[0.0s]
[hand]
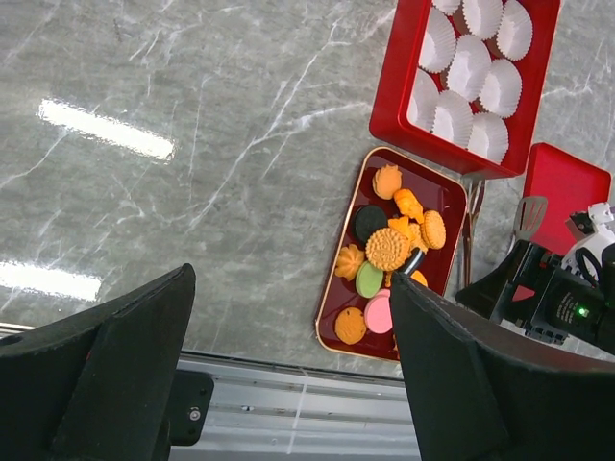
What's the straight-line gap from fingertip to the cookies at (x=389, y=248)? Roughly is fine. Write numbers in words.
two hundred eighty-one millimetres
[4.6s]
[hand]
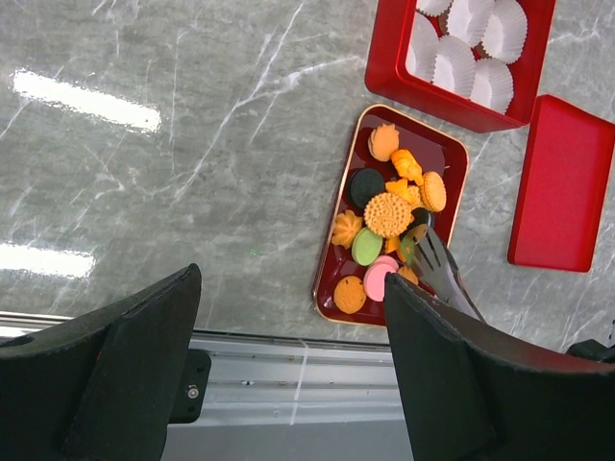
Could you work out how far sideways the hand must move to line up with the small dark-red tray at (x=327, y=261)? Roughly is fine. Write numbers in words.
twenty-seven millimetres right
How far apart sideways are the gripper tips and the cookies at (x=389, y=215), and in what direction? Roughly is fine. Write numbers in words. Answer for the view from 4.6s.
ninety-one millimetres right
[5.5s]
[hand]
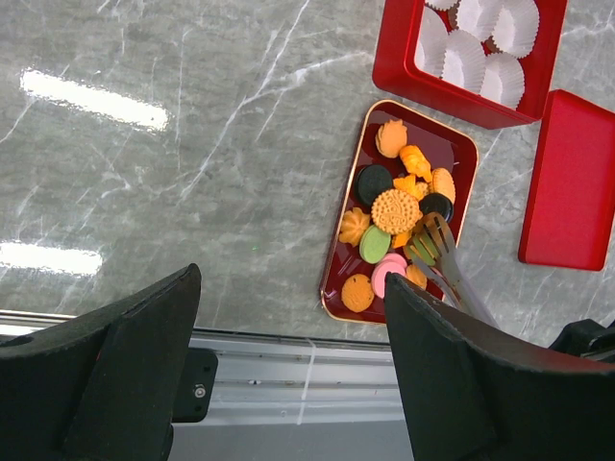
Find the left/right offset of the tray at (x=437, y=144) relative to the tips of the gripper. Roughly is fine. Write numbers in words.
one hundred fifty-eight millimetres right
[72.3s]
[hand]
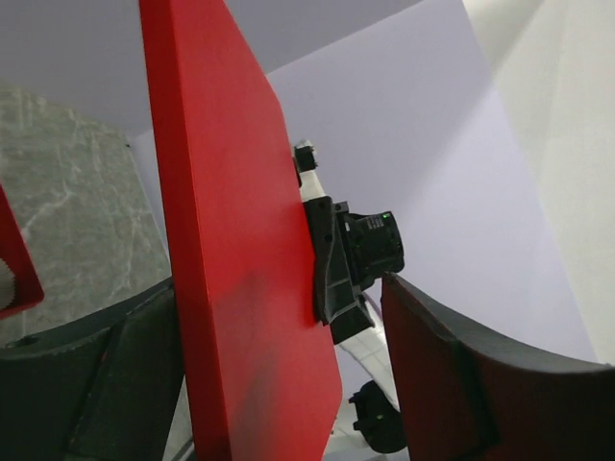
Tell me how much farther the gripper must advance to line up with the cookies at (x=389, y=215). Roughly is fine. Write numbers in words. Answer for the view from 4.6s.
one hundred ninety millimetres
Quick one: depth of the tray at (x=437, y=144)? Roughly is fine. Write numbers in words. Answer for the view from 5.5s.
four hundred forty-five millimetres
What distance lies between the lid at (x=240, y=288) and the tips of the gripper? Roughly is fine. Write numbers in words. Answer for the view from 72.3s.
twenty millimetres
